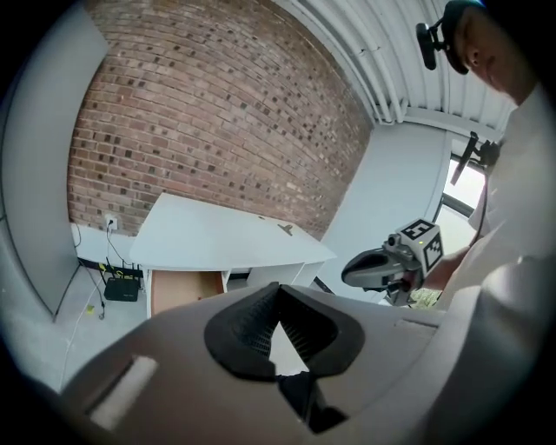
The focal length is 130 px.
Need depth of the surface at (327, 170) from the camera. (in centimetres) Answer in JSON. Answer: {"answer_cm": 138.2}
How far does the surface at (256, 129) lie from the point of view of this shot? (in centimetres) Answer in JSON. Answer: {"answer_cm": 82.1}
Is the gap between the camera and the surface at (343, 262) smaller than 300 centimeters? Answer in JSON. Answer: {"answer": true}
If I'm looking through this camera, how far away is the surface at (259, 182)? (in centimetres) Answer in JSON. Answer: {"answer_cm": 103.1}
